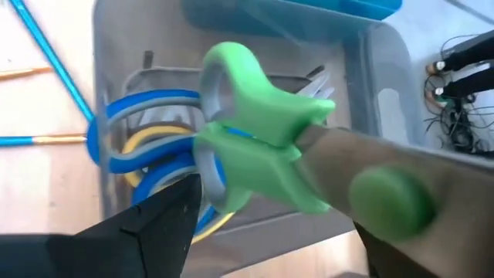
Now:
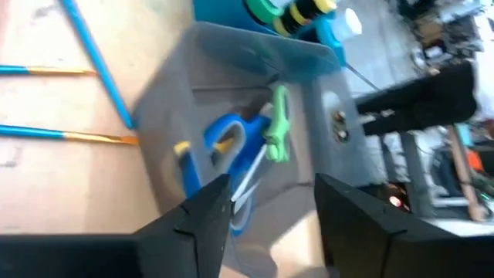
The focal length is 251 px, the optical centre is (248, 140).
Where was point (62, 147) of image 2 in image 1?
[20, 152]
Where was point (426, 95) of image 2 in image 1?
out of view
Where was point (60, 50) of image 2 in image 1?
[8, 49]
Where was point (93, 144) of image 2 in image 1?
[51, 146]
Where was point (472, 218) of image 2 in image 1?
out of view
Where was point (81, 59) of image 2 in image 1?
[33, 56]
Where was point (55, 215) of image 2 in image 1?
[15, 220]
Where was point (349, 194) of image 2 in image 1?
on the gripper
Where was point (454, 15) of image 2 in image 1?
out of view
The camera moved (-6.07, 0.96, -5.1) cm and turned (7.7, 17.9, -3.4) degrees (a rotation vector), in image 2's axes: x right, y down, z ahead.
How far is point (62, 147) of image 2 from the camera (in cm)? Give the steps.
Match in image 1: (20, 152)
Lens distortion: small
Without the rotation = (20, 152) rotated by (-7.7, -17.9, 3.4) degrees = (-198, 177)
Parallax in x = -198 − 62 = -260 px
Pixels from centre = -198 − 248 = -446 px
Depth = (focal length × move right − pixels from centre × move ahead) ÷ parallax = (251 × (-6.07) − (-446) × (-5.1)) ÷ (-260) = (-1523.57 − 2274.6) ÷ (-260) = -3798.17 ÷ (-260) = 14.6 cm
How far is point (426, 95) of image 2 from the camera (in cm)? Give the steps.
Match in image 1: out of view, so can't triangulate
Estimated depth ≈ 180.1 cm
